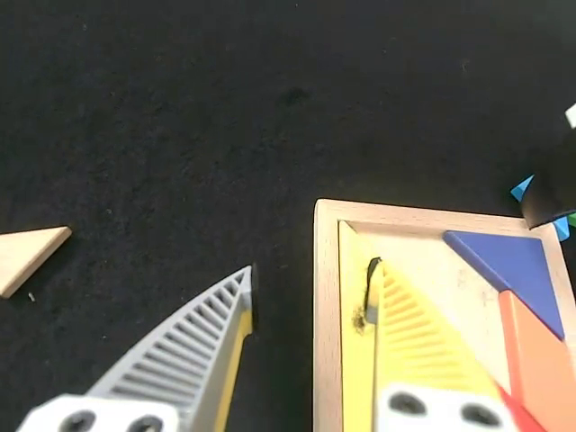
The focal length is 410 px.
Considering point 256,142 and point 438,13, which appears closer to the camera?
point 256,142

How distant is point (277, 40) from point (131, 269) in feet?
0.49

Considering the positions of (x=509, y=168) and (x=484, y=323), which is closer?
(x=484, y=323)

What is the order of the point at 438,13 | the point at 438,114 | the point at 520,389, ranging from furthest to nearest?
the point at 438,13 → the point at 438,114 → the point at 520,389

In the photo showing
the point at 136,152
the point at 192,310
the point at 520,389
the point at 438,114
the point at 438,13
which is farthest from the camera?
the point at 438,13

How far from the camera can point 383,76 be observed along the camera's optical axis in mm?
235

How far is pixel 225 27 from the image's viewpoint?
23.7 cm

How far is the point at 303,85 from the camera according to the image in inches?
8.93

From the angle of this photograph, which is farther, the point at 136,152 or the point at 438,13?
the point at 438,13

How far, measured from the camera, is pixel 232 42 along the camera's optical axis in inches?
9.17

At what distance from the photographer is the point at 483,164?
0.716 ft

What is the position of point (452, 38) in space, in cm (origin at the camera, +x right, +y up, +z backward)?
(10.6, 10.6, -25.2)

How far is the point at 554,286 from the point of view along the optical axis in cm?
18.9

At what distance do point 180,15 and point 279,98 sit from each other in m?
0.08

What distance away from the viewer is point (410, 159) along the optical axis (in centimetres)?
21.5

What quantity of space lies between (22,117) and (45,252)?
75 millimetres

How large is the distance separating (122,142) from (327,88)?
11.2 centimetres

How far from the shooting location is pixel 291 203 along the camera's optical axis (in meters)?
0.20

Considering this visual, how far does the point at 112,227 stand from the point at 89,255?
1.5 cm

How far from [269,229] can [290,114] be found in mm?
66

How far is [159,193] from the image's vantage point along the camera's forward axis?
0.19 m

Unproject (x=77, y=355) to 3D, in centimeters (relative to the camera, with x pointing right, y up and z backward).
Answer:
(-7.9, -5.7, -16.2)

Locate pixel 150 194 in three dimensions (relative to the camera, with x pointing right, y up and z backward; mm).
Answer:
(-60, 7, -192)
